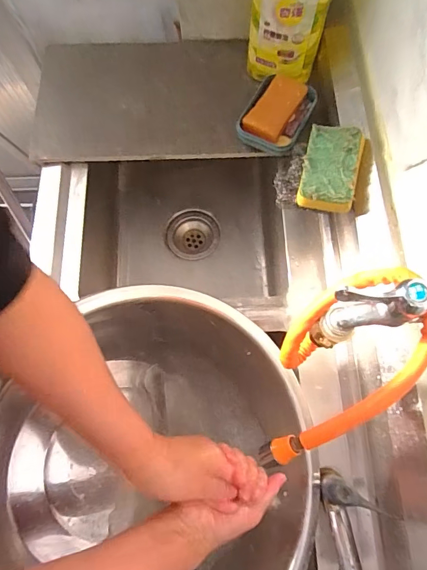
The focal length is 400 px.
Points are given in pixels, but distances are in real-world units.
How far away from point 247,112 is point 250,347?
0.369m

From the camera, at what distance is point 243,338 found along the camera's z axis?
19.76 inches

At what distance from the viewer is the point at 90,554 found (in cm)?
33.7

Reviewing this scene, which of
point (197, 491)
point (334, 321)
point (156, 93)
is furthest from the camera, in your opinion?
point (156, 93)

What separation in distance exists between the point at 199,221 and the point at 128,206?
0.503 ft

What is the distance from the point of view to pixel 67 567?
31.9 cm

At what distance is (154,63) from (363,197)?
44.3cm

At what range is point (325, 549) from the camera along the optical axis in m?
0.494

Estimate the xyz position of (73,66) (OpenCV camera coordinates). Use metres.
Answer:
(-0.253, -0.395, 0.722)

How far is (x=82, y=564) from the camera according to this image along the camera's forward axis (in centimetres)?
32.6

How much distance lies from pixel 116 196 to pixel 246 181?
0.277 m

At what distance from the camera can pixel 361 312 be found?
0.310m

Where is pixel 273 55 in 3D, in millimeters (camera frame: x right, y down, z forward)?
(97, -368, 635)

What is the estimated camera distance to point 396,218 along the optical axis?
1.596 feet

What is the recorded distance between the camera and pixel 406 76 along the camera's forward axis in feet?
1.497

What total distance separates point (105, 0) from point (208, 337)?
2.648ft

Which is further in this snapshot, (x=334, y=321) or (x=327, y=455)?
(x=327, y=455)

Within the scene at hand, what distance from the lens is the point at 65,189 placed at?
66.3 cm

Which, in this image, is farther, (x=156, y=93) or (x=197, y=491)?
(x=156, y=93)

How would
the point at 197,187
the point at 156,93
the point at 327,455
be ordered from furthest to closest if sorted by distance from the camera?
the point at 197,187, the point at 156,93, the point at 327,455

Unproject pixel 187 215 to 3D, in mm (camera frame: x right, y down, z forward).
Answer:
(-55, -151, 861)

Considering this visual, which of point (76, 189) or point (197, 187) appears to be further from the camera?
point (197, 187)

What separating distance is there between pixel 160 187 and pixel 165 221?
0.079 meters
